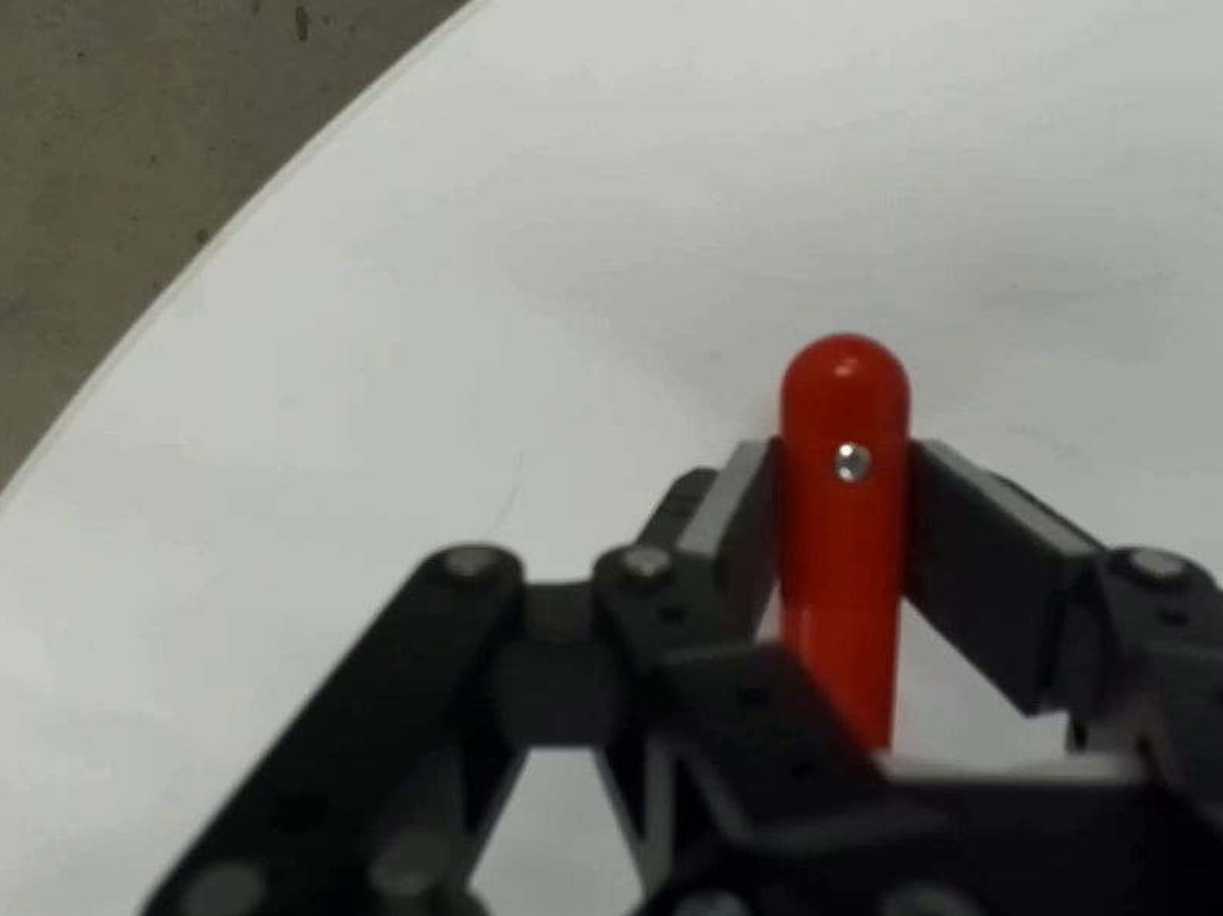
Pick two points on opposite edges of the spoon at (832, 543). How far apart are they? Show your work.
Actual size ≈ 1.8 cm
Endpoints: (782, 543), (907, 543)
Size in the image = 907 − 782 = 125 px
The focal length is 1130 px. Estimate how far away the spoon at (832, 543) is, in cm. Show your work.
Depth = focal length × actual size / size in the image = 1130 × 1.8 / 125 = 16.3 cm
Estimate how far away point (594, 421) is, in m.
0.191
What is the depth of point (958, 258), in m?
0.183
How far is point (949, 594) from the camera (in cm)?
15.1
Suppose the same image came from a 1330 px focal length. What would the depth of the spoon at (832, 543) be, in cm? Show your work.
Depth = focal length × actual size / size in the image = 1330 × 1.8 / 125 = 19.2 cm
